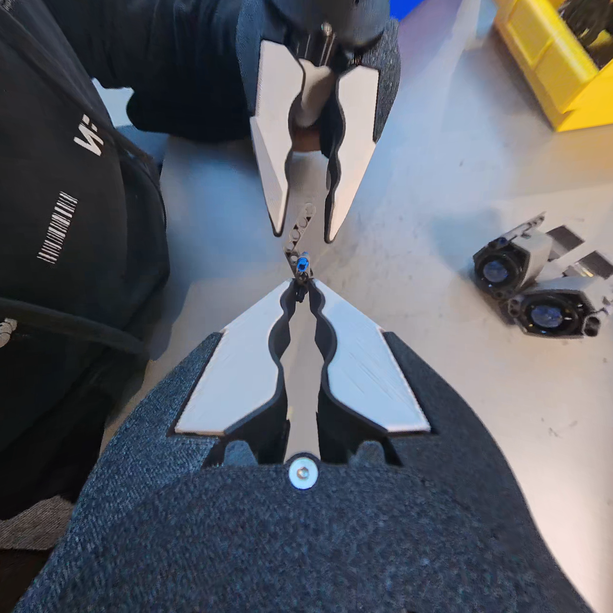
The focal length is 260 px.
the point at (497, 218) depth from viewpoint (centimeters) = 23.3
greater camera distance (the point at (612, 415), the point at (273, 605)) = point at (612, 415)
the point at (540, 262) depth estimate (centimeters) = 17.9
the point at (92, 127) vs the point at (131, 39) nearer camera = point at (92, 127)
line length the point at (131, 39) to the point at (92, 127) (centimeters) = 13.9
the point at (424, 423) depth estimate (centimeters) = 6.5
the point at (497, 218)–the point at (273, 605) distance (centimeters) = 29.2
